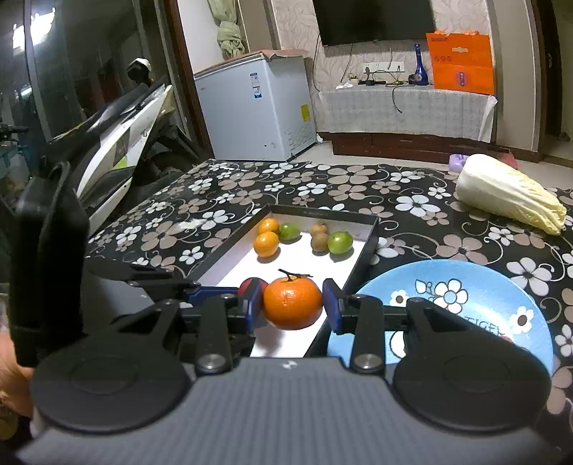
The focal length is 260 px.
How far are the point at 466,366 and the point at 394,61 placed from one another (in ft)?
7.284

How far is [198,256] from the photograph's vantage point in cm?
40.4

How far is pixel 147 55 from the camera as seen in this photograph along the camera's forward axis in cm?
171.7

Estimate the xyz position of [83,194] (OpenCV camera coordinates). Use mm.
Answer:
(-905, -112, 900)

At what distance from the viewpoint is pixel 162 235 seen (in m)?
0.486

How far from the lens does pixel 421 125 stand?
4.948 feet

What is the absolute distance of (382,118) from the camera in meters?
1.642

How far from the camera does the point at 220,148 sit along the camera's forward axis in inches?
91.30

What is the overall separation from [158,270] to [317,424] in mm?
199

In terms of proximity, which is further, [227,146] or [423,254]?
[227,146]

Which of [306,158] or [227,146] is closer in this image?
[306,158]

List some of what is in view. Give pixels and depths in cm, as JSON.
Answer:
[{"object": "blue plate", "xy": [476, 286], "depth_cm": 22.1}]

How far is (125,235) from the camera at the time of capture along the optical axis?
516 mm

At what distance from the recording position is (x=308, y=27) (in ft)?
6.081

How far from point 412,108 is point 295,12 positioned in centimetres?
137.6

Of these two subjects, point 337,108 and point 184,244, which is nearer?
point 184,244

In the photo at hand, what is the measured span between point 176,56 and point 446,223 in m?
2.478

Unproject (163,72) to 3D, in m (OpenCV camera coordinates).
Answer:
(-1.176, -1.367, 1.974)
